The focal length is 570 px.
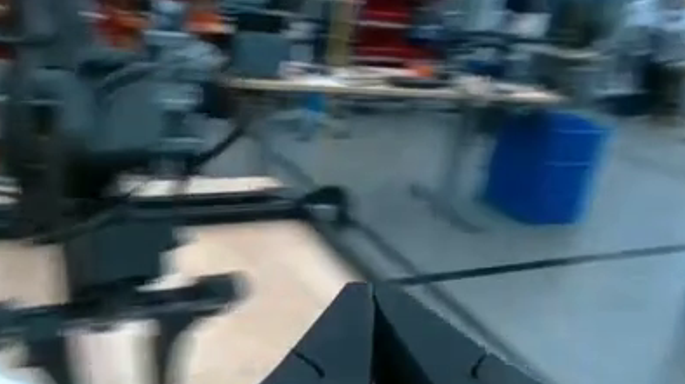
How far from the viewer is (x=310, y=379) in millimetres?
65

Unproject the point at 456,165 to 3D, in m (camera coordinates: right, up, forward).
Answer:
(0.669, 0.151, 3.359)

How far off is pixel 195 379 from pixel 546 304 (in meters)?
2.233

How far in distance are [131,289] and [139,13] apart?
206.7 centimetres

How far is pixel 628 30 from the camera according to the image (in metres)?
5.282

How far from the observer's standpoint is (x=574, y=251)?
306.9 centimetres

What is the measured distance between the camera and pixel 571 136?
319.9 cm

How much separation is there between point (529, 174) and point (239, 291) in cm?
316.7

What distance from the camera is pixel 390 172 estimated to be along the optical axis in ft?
13.037

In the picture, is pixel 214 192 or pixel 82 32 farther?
pixel 214 192

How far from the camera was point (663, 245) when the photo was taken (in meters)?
3.293

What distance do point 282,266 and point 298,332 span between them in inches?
5.50

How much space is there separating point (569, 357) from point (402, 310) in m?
2.248

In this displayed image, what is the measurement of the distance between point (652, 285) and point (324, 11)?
244.1cm

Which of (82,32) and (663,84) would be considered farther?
(663,84)

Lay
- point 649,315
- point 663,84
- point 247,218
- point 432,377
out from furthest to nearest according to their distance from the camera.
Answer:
point 663,84 > point 649,315 > point 247,218 > point 432,377

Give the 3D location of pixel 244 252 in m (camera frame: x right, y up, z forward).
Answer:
(-0.128, -0.079, 0.717)

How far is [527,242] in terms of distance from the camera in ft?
10.141

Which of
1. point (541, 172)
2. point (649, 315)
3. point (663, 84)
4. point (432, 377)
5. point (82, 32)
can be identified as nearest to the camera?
point (432, 377)

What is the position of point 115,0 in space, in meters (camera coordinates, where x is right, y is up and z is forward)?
(-0.865, 0.727, 2.095)

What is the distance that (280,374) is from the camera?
0.220 feet

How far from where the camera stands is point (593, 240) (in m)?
3.240

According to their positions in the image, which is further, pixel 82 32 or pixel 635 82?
pixel 635 82
